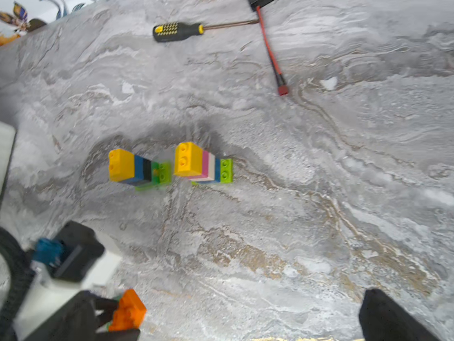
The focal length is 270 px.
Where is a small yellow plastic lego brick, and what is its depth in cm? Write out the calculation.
Pixel: (188, 166)
Edges: (188, 175), (190, 142)
Size in pixels = √((190 - 188)² + (175 - 142)²) = 33 px
Physical size ≈ 3.6 cm
Depth = focal length · physical size / size in pixels = 270 · 3.6 / 33 = 29.5 cm
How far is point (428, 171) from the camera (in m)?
0.311
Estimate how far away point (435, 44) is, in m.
0.346
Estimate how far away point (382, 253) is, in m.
0.308
